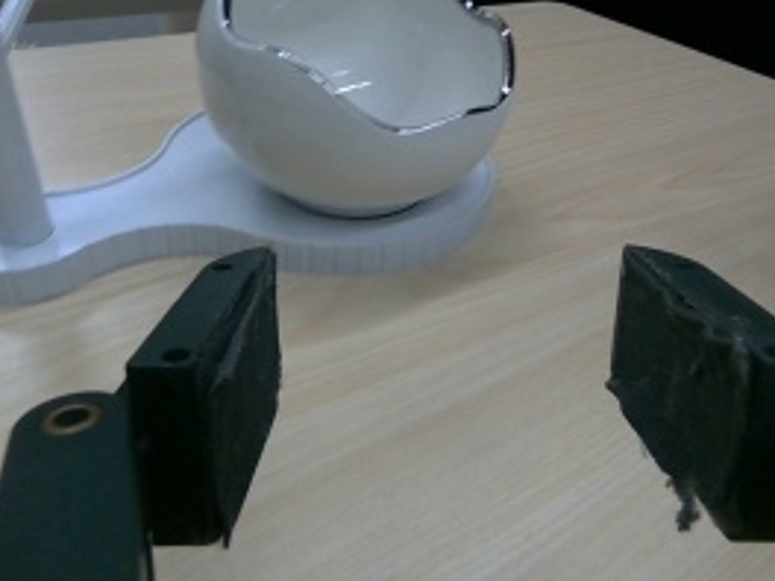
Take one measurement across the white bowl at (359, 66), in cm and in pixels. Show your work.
True size: about 12.2 cm
Edge pixels: (207, 0), (488, 146)
Size in pixels = sqrt((488 - 207)^2 + (146 - 0)^2) = 317 px
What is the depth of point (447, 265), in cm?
28.3
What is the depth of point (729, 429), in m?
0.072
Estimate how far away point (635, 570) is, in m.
0.174
